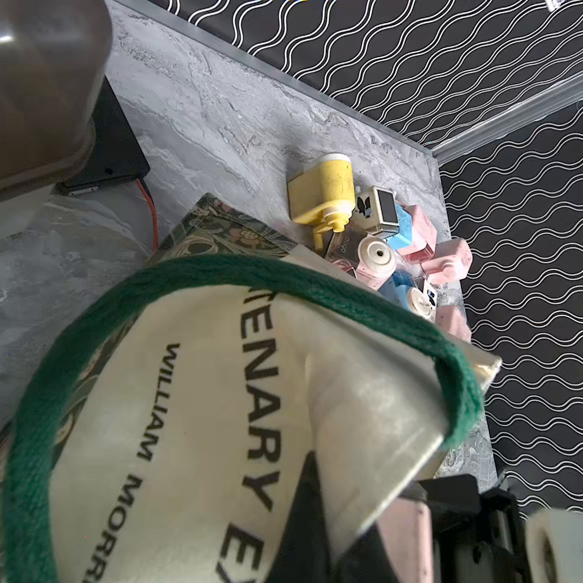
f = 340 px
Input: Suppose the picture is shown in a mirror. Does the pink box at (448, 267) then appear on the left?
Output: Yes.
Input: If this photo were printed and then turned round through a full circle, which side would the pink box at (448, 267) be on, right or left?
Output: Right.
